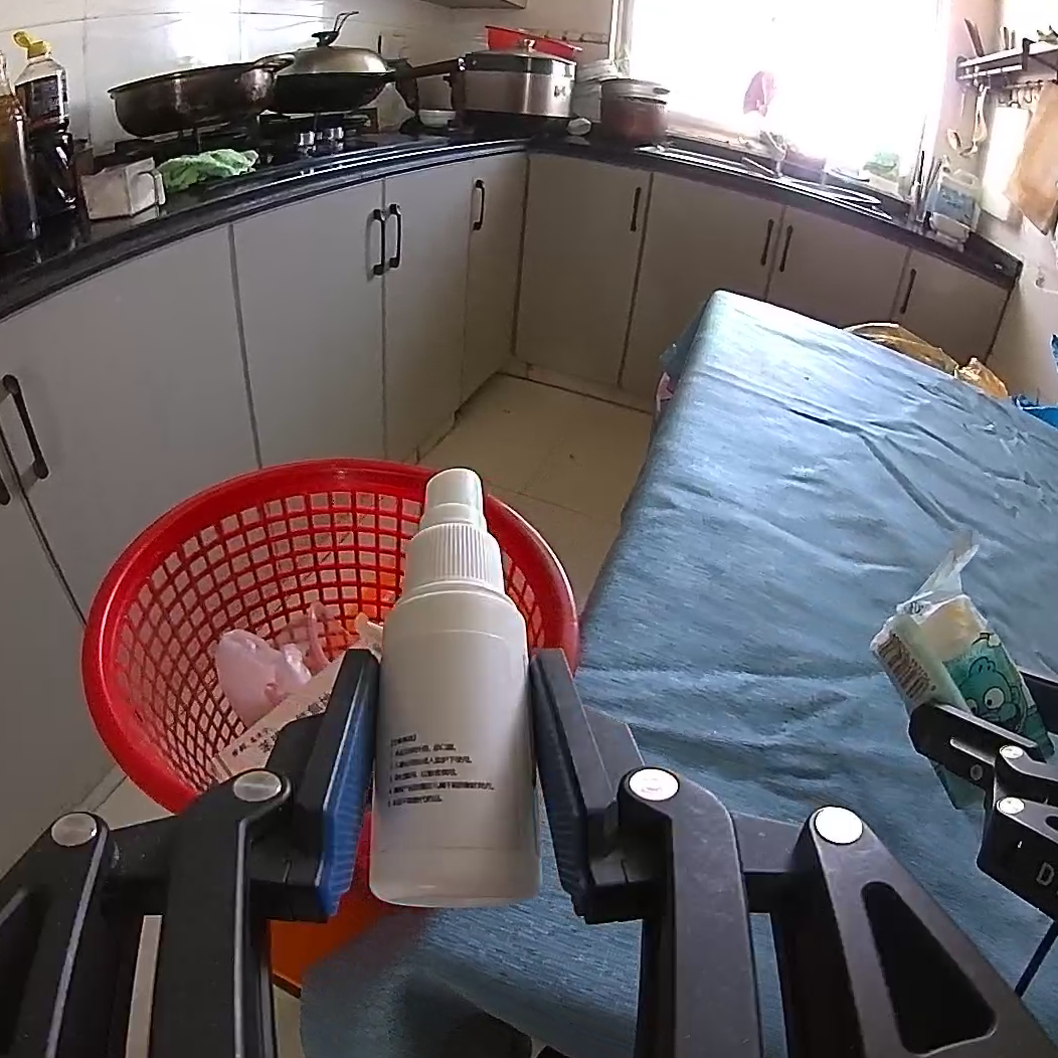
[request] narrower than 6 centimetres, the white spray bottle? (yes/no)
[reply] yes
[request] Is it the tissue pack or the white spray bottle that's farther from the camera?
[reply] the tissue pack
